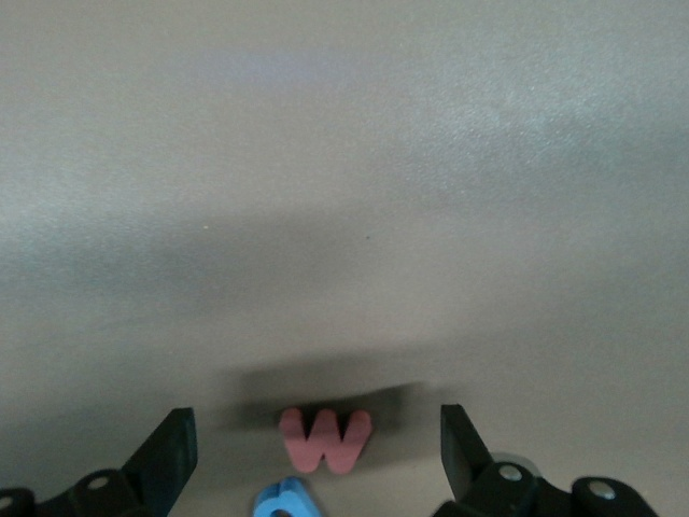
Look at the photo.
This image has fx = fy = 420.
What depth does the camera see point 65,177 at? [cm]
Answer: 15.5 centimeters
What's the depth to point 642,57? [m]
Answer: 0.151 meters
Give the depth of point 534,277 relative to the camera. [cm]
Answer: 16.3 centimeters
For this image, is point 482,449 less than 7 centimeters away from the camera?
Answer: no
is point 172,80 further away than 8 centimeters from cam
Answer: yes
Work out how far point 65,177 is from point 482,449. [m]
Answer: 0.171 meters
